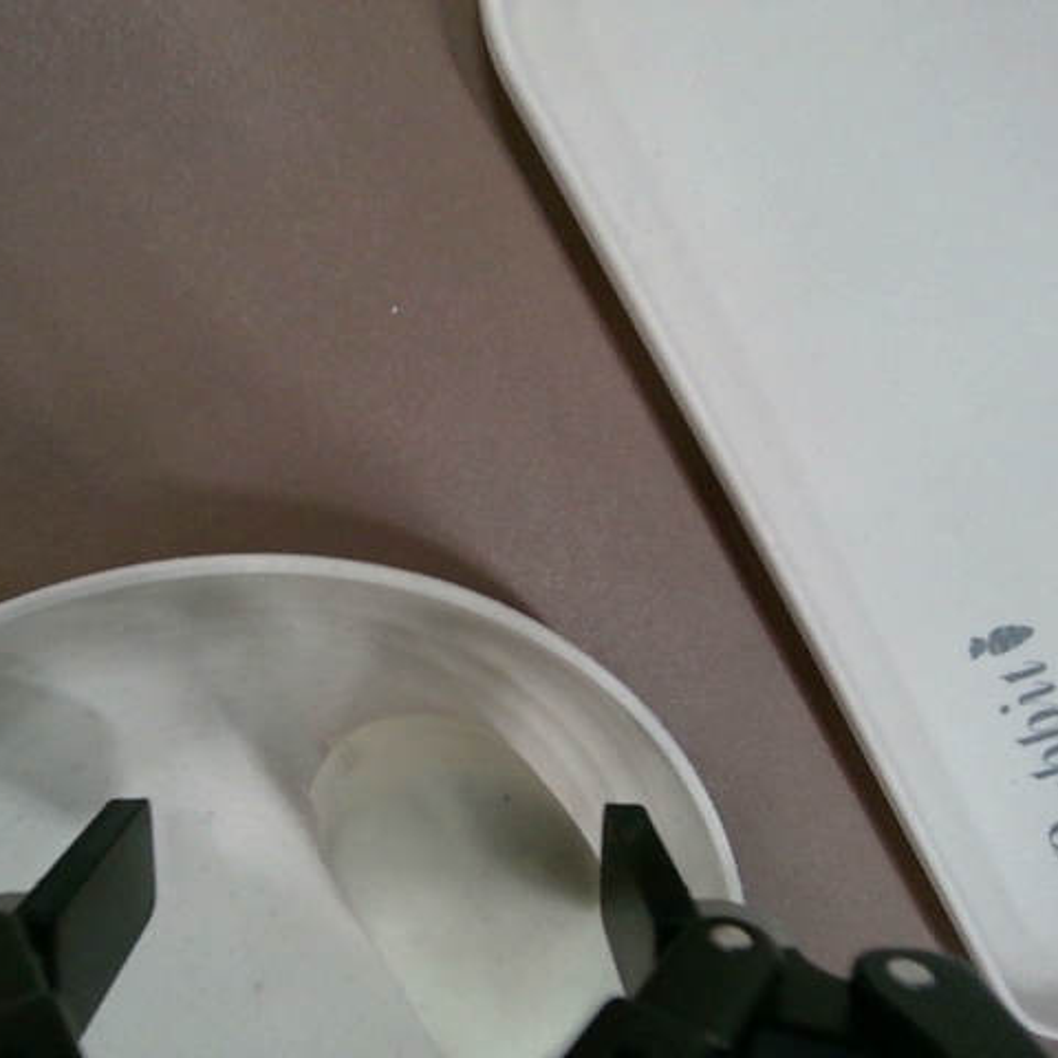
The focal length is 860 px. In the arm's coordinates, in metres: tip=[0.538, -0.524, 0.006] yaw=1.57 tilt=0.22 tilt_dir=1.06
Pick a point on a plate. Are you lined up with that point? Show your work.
Plate: at (195, 684)
Spot straight below the gripper: (375, 858)
Gap right in the image ≈ -0.031 m
Gap up in the image ≈ 0.037 m
Image right, in the arm's axes = (cos(yaw), sin(yaw)) = (cos(1.57), sin(1.57)) = (0.001, 1.000)
Image up, in the arm's axes = (-sin(yaw), cos(yaw)) = (-1.000, 0.001)
Move = gap right × image right + gap up × image up = -0.031 × (0.001, 1.000) + 0.037 × (-1.000, 0.001) = (-0.037, -0.031) m
Goal = tip + move = (0.538, -0.524) + (-0.037, -0.031) = (0.501, -0.555) m
Length of the move = √((-0.037)² + (-0.031)²) = 0.048 m
Lined up (within 0.02 m)? 0.048 ≥ 0.02, so no
